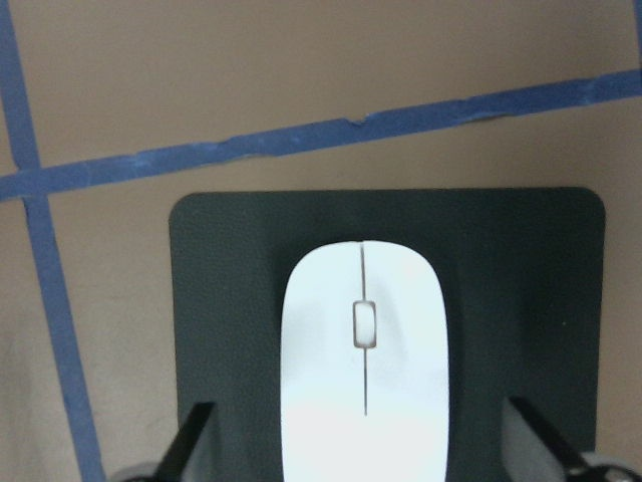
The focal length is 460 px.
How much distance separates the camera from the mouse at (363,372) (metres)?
0.173 m
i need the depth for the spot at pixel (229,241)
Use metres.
0.177 m
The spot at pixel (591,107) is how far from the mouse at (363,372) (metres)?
0.131 m
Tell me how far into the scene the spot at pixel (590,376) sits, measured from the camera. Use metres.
0.181 m
